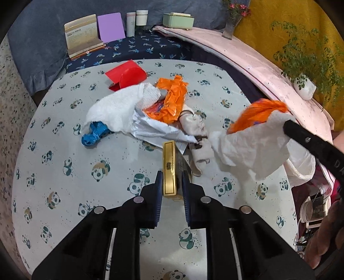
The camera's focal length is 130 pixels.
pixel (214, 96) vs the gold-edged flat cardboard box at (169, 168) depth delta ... 8 inches
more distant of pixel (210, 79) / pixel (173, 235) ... Pixel (210, 79)
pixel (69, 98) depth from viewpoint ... 10 inches
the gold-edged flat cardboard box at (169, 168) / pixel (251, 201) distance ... 7 inches
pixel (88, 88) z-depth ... 11 inches
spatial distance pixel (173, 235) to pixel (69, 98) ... 15 inches
